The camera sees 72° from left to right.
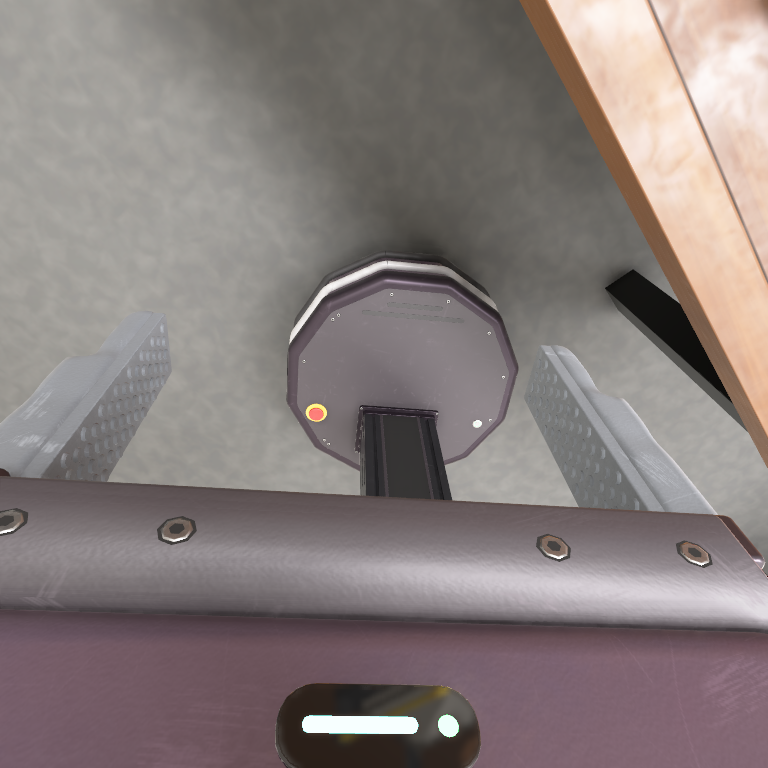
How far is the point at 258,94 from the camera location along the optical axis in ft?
3.608

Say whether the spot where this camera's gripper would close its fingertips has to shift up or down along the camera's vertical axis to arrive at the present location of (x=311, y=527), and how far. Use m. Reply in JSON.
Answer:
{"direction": "down", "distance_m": 0.027}

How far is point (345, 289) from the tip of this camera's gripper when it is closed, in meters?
0.933

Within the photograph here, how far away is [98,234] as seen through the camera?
123.1cm

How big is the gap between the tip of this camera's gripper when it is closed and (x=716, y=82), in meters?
0.429

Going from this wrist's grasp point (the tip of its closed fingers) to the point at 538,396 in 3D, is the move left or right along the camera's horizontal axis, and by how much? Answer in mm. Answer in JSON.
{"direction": "right", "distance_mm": 55}

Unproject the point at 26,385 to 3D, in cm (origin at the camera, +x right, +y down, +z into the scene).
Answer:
(-96.2, 0.4, 142.8)

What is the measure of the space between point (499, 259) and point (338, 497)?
4.273ft

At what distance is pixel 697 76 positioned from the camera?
0.409 m

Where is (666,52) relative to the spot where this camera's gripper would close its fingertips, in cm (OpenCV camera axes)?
(22.2, -24.2, 23.7)

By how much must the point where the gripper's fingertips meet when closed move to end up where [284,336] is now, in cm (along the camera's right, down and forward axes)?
(-25.1, -11.6, 122.3)

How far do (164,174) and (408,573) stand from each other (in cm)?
130.2

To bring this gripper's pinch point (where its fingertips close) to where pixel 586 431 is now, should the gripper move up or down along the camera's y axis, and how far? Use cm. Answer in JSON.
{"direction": "down", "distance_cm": 2.0}

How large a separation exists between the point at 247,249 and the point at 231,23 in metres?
0.447

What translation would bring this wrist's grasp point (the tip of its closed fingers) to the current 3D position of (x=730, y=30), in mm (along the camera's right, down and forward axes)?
(266, -255, 231)

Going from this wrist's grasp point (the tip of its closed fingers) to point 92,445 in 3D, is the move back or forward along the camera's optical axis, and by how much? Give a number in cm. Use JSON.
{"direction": "back", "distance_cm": 5.4}

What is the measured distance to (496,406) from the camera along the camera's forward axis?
1214 millimetres

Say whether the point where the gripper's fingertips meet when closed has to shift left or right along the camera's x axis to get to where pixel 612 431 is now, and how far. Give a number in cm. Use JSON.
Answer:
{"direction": "right", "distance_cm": 6.2}

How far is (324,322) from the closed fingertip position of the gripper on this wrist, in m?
0.939

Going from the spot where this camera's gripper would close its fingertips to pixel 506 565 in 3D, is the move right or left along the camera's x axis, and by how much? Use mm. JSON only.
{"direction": "right", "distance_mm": 25}
